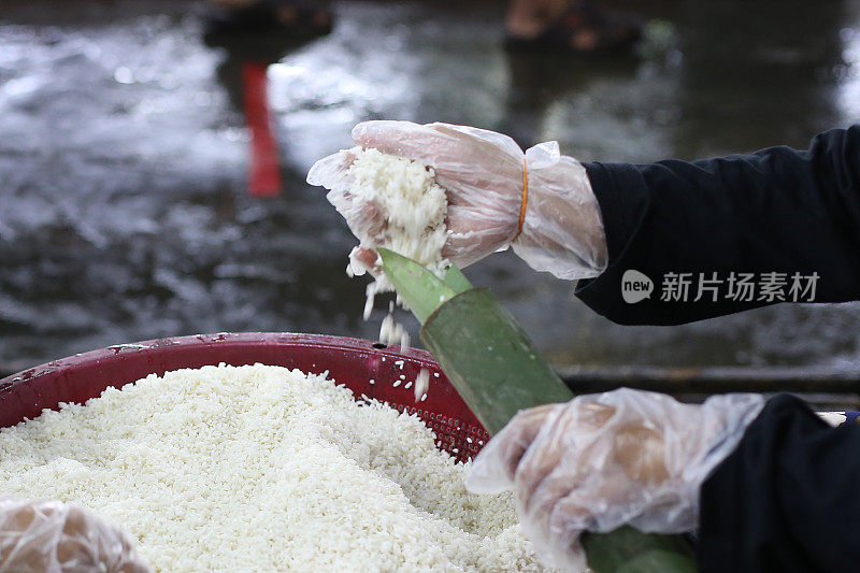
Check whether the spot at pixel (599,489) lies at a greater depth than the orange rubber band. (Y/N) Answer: N
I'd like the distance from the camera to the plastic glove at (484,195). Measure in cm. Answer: About 87.0 cm
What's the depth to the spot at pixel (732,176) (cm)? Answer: About 88.9 cm
